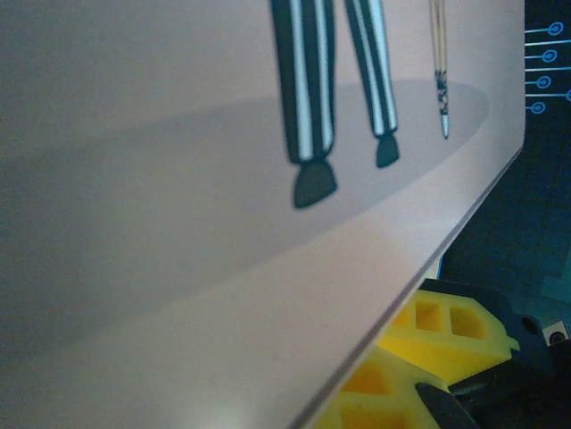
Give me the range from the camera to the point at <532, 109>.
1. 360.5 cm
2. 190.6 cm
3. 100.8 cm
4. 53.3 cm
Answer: 4
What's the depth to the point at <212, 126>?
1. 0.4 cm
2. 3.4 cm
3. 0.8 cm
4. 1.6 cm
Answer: 2
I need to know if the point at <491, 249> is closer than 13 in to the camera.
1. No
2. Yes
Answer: 1
